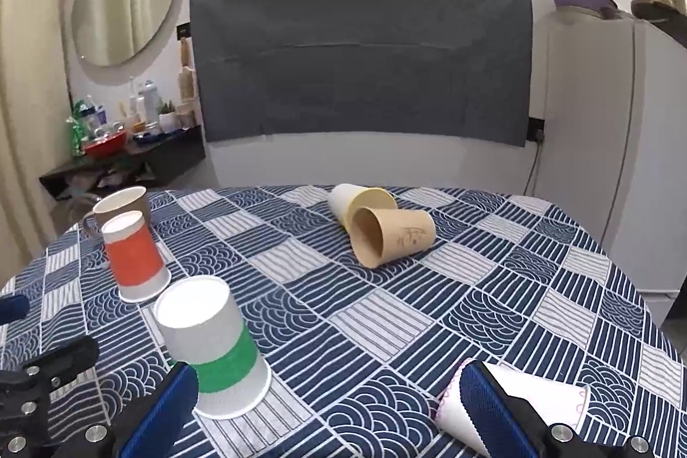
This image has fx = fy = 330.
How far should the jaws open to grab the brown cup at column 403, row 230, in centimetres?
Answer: Something like 5.7 centimetres.
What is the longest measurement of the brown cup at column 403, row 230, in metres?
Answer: I'd guess 0.103 metres.
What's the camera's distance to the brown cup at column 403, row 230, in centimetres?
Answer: It's 35.2 centimetres away.
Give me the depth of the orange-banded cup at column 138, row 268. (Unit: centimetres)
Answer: 32.8 centimetres.
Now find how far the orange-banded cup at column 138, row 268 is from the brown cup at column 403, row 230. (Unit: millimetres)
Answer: About 302 millimetres.
